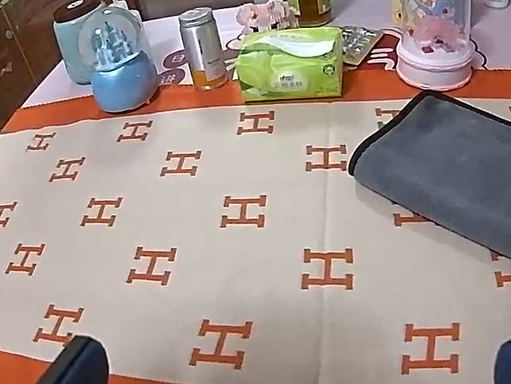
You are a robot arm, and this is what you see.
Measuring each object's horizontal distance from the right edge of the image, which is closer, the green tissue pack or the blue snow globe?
The green tissue pack.
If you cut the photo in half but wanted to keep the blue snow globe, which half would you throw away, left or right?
Right.
